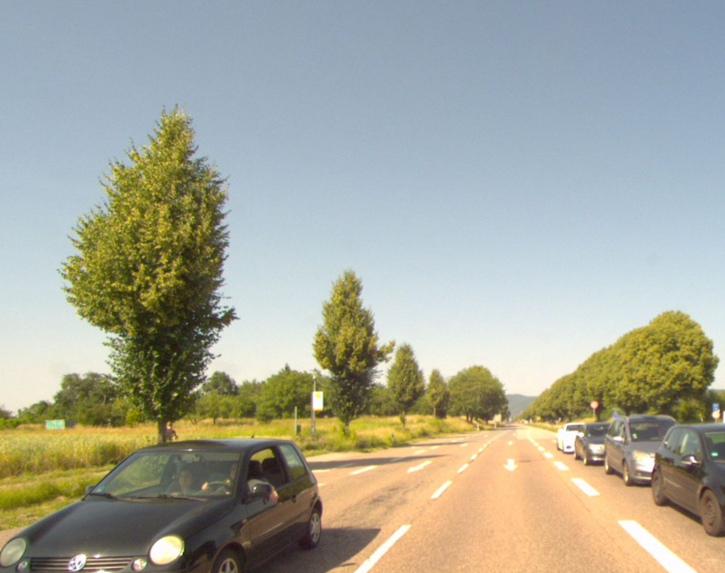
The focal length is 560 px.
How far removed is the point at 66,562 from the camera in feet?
15.3

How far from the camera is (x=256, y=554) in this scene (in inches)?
210

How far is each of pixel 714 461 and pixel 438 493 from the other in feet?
21.1

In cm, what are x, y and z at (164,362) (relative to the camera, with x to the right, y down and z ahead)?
(-557, 236, 1835)

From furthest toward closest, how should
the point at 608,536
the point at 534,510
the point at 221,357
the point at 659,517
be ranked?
the point at 221,357, the point at 534,510, the point at 659,517, the point at 608,536

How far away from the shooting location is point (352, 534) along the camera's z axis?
8330 mm

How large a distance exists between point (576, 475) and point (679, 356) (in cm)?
6335

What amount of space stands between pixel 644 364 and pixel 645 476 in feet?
217

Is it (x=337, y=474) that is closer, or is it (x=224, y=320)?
(x=337, y=474)

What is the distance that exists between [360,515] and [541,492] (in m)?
4.29

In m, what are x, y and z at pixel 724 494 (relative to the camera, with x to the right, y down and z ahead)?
(4.33, 2.38, 5.64)

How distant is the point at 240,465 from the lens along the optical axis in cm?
589

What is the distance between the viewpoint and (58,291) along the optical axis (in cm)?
1857

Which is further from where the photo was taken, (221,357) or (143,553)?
(221,357)

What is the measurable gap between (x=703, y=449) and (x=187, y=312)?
15.5 metres

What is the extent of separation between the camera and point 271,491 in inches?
276

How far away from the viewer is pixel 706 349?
214 ft

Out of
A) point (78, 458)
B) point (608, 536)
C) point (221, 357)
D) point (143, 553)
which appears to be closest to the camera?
point (143, 553)

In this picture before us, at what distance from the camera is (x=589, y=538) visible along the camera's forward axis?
6717mm

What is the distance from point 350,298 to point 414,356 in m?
20.9

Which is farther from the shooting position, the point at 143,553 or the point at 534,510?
the point at 534,510

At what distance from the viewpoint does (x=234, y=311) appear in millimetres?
21189

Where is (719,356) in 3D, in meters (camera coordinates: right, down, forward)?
(46.72, 7.81, 65.46)
